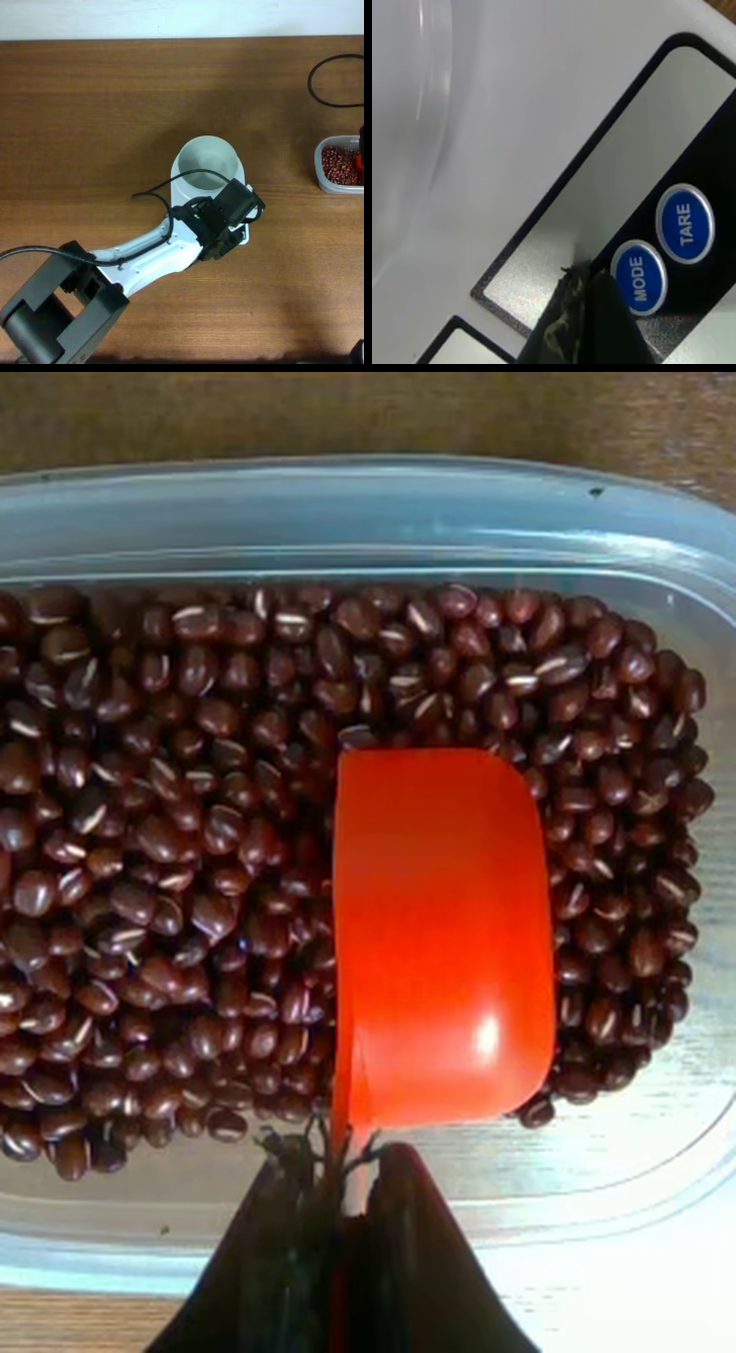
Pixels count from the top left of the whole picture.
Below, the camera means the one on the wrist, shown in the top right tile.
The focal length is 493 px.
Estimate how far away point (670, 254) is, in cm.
9.4
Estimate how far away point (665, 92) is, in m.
0.090
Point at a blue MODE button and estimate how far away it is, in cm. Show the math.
Position in the image: (640, 280)
Opposite edges: (626, 242), (657, 311)
Size in pixels = sqrt((657 - 626)**2 + (311 - 242)**2) = 76 px
Actual size ~ 1.5 cm
Depth = focal length * actual size / size in pixels = 493 * 1.5 / 76 = 9.7 cm
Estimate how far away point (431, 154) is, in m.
0.096
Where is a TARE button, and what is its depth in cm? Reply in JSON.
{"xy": [684, 224], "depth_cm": 9.3}
